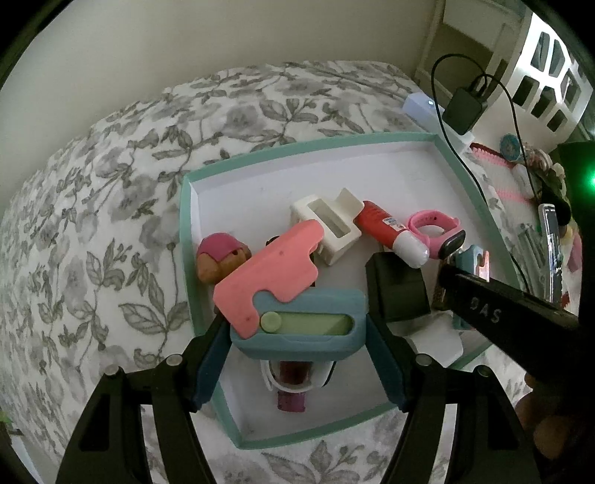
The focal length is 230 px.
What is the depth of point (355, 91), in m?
0.278
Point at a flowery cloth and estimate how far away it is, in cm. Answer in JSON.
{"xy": [112, 223], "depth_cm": 19.9}
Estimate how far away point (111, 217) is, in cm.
20.2
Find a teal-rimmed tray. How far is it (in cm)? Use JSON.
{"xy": [186, 209], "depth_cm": 17.5}
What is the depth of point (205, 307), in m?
0.158
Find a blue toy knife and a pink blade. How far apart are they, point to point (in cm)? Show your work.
Blue toy knife: pixel (298, 324), depth ≈ 10.4 cm
Pink blade: pixel (272, 276), depth ≈ 10.8 cm
Offset across the image ≈ 2.6 cm
Depth offset = 10.8 − 10.4 = 0.4 cm
Straight-line distance = √(offset across the image² + depth offset²) = √(2.6² + 0.4²) = 2.6 cm
